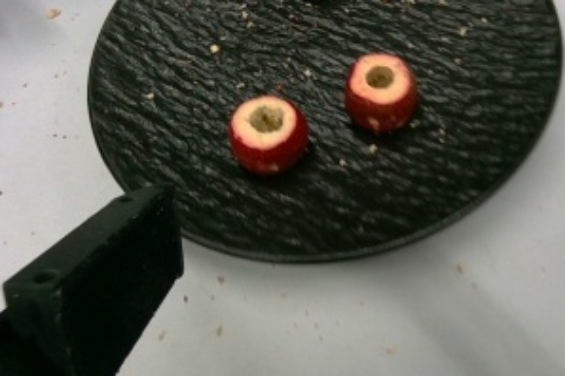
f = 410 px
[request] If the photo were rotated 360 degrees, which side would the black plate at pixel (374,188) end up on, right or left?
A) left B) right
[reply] B
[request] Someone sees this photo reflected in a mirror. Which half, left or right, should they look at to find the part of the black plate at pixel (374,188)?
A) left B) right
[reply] A
